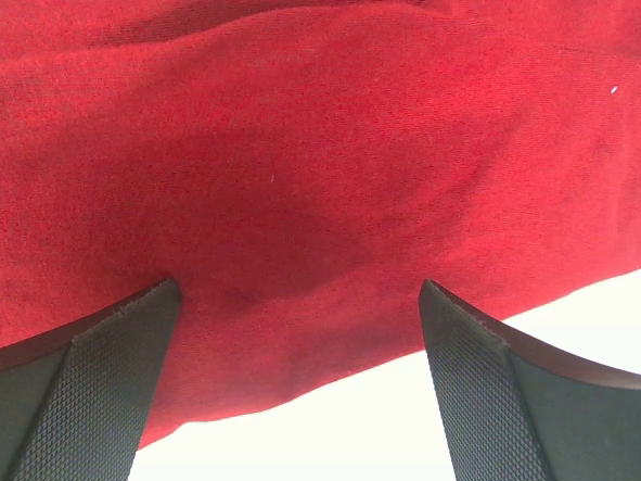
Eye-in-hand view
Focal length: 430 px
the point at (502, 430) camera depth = 8.3 centimetres
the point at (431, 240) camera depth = 17.5 centimetres
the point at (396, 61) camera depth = 14.9 centimetres
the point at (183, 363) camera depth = 15.3 centimetres
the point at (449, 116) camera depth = 16.1 centimetres
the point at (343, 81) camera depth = 14.6 centimetres
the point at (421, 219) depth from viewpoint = 17.1 centimetres
